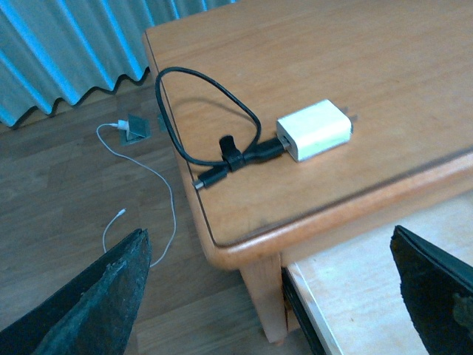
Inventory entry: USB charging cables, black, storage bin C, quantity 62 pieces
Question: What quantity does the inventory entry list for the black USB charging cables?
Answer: The entry lists 62 pieces.

Question: distance left right from fingers to the charger @ (314,131) (m)? Tell me briefly.
Answer: Probably 0.052 m to the right.

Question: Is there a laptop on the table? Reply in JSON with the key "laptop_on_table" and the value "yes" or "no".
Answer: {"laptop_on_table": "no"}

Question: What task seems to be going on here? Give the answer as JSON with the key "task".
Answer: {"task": "reaching toward a table with a charger and cable on it, possibly to pick up or move them"}

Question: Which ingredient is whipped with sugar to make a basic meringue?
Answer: Egg whites

Question: Report the depth value at the charger @ (314,131). In m, please. Tell me briefly.
Answer: 0.228 m.

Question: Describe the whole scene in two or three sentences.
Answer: A wooden table with rounded edges holds a white plug-in adapter with a black cable attached. Below it is a dark wood-look floor with a thin white cable lying on it, and a blue curtain hangs in the upper left. Dark gripper fingers show at the lower left and right edges.

